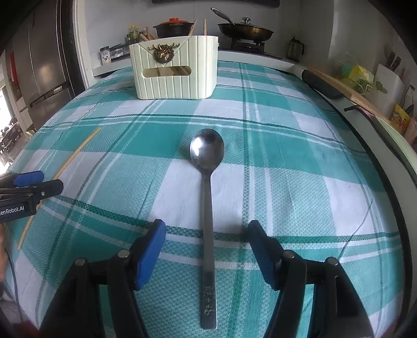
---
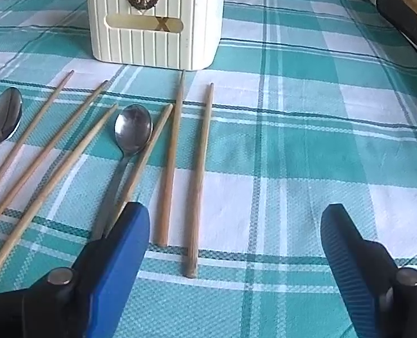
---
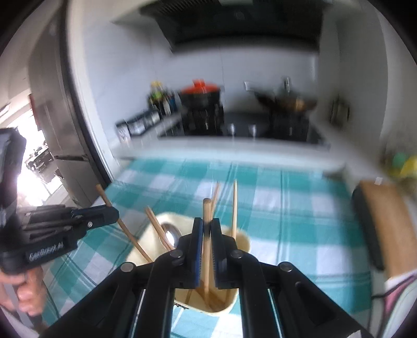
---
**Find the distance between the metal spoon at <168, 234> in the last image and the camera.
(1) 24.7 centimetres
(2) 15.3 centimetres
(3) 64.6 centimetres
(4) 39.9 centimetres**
1

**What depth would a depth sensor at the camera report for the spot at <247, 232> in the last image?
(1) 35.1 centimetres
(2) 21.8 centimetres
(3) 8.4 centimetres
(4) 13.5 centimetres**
1

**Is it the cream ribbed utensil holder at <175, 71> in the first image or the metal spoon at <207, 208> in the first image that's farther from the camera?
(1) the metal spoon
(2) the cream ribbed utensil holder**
2

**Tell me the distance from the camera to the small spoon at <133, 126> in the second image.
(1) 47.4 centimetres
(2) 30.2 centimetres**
2

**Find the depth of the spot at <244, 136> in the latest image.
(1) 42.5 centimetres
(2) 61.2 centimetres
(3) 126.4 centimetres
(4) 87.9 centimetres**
2

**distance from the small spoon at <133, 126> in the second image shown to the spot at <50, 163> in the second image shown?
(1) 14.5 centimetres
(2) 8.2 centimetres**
2

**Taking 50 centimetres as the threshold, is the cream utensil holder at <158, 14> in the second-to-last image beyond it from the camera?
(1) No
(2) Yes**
1

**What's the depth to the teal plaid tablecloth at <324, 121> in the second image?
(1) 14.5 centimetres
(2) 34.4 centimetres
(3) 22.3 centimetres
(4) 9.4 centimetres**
2

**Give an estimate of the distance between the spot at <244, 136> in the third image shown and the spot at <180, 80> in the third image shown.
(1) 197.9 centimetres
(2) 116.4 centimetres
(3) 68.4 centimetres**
3

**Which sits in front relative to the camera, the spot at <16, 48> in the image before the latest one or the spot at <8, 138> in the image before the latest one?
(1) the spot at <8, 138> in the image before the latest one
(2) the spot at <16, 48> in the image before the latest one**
1

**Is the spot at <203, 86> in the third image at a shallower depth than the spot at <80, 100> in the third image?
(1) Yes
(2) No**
2

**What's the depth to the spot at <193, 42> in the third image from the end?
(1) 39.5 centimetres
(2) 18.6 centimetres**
2

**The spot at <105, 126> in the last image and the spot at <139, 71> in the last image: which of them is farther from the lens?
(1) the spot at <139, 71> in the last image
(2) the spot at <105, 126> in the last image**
1

